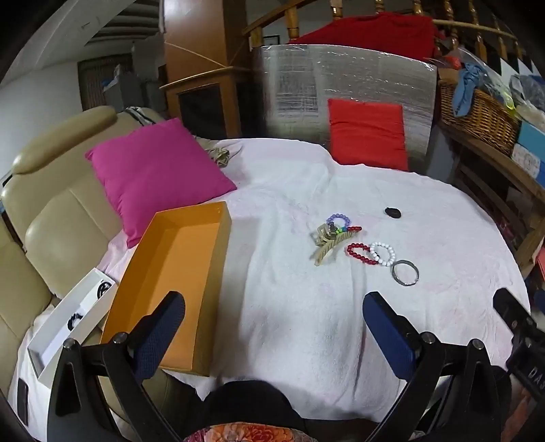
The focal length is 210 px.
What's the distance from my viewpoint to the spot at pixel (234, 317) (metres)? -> 0.320 m.
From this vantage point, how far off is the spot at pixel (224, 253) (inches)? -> 16.4 in.
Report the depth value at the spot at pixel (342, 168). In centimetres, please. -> 74.1 cm.
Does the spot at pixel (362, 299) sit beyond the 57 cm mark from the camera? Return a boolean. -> False
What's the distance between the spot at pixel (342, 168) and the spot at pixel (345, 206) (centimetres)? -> 28.2 cm.
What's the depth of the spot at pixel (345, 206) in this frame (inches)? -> 21.0 in.
